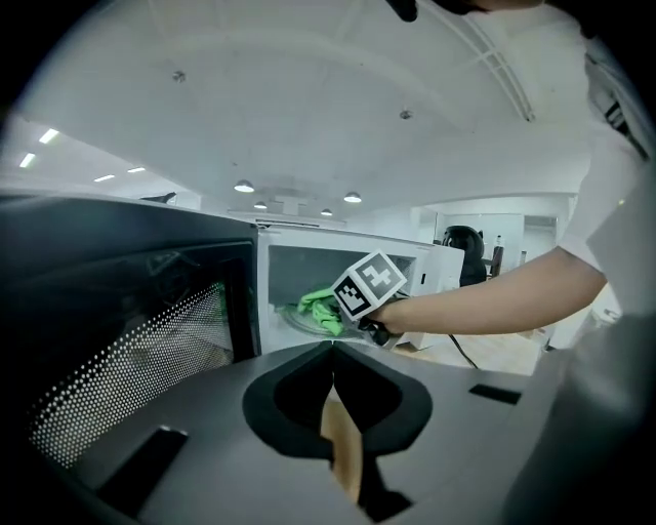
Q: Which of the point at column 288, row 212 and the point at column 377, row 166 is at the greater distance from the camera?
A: the point at column 288, row 212
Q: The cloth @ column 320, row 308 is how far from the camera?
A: 1.1 ft
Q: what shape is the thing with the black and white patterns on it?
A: it's shaped like a cube.
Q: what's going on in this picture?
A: someone is reaching into an open white microwave with a green cloth inside, seen from a camera with dark gripper jaws in front of it.
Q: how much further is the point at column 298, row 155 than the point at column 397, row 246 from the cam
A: 11.0 ft
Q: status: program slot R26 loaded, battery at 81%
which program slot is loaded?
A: slot R26
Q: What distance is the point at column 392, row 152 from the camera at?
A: 10.0 ft
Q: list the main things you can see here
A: a microwave, a green cloth, a patterned cube, a person's arm, gripper jaws, ceiling lights
